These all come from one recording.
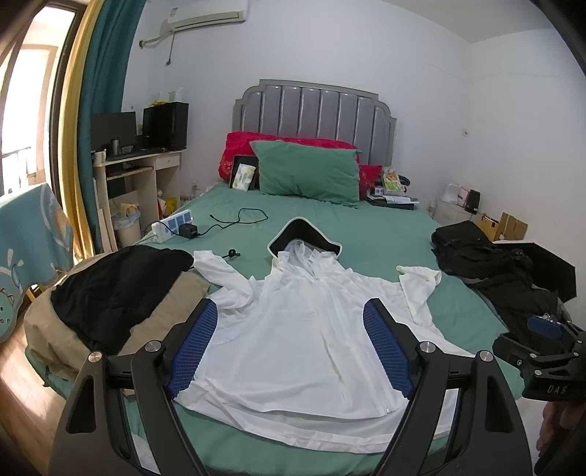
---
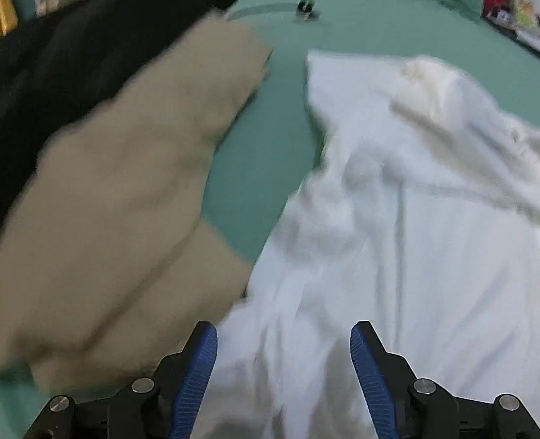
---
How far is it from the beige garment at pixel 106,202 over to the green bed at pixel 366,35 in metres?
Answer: They're about 0.431 meters apart.
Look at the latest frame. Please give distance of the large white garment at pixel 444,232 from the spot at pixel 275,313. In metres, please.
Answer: Best guess: 0.131 meters.
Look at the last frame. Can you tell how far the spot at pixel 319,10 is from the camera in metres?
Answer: That's 0.421 meters.
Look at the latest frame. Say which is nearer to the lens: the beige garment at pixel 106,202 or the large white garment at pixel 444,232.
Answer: The beige garment is closer to the camera.
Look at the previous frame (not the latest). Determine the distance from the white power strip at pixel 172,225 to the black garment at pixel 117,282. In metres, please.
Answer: Approximately 0.394 meters.
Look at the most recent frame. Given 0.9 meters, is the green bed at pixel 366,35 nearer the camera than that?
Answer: Yes.
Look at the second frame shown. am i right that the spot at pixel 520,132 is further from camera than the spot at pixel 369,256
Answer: Yes.
